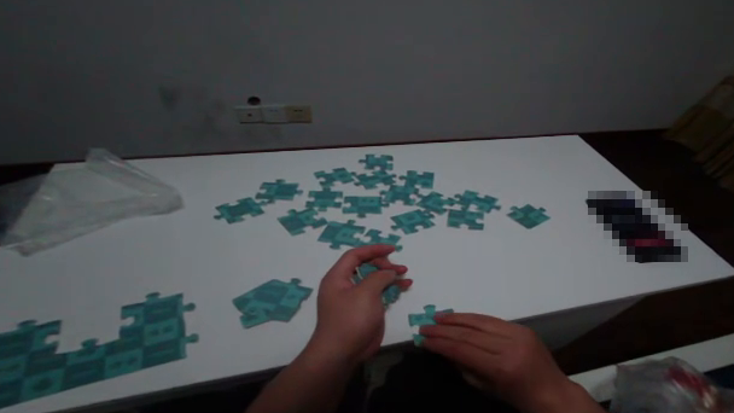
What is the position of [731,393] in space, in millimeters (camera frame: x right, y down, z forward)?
(614, 421, 507)

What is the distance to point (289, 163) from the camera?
628 mm

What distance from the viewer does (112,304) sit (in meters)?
0.441

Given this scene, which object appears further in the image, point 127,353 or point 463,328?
point 127,353

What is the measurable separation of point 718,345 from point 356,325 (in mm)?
756

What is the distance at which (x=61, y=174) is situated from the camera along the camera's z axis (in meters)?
0.615

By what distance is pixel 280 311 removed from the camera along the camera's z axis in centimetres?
41.0

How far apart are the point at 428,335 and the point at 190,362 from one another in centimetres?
23.0

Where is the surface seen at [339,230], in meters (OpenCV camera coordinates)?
(-0.034, 0.043, 0.514)

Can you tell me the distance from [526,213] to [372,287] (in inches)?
12.00

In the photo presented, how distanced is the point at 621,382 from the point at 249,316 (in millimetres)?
595

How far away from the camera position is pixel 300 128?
1542 mm

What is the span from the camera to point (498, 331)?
344 mm

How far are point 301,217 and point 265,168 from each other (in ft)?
0.464

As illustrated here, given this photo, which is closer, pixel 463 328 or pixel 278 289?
pixel 463 328

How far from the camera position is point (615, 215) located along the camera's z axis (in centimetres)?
50.2

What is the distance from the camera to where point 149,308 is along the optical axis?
0.435 meters

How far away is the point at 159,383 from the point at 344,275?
206 millimetres

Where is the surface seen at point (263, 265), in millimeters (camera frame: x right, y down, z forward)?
(-120, 93, 470)

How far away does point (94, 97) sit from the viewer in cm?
136.9
